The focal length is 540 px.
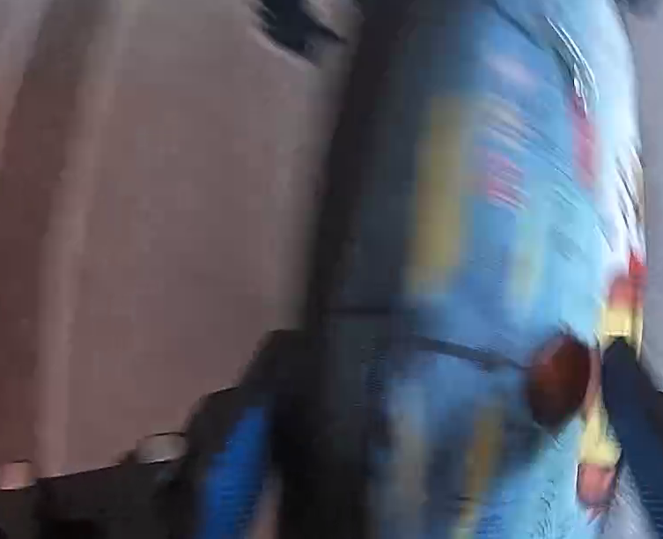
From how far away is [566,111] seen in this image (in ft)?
0.36

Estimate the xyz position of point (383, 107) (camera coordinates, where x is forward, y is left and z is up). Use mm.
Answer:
(108, -10, 33)

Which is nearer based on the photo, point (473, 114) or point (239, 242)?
point (473, 114)

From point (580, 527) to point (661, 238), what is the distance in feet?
0.39

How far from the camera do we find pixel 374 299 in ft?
0.32

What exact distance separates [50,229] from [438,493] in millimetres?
168

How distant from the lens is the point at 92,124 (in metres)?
0.19

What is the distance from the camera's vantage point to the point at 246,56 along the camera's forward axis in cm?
19.3

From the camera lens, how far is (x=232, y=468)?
0.289 ft

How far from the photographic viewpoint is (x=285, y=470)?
4.20 inches

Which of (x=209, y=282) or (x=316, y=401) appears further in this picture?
(x=209, y=282)

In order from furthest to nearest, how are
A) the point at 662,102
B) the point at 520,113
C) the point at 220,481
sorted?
the point at 662,102
the point at 520,113
the point at 220,481

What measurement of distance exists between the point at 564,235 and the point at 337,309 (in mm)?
50

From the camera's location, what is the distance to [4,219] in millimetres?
192

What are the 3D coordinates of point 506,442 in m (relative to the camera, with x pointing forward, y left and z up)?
(0.095, -0.031, -0.033)

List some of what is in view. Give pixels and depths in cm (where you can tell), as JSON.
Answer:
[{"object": "blue cartoon pencil case", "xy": [482, 274]}, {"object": "grey blanket", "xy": [164, 96], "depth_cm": 19.3}]

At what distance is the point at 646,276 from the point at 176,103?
184mm

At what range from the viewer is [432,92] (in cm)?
10.4
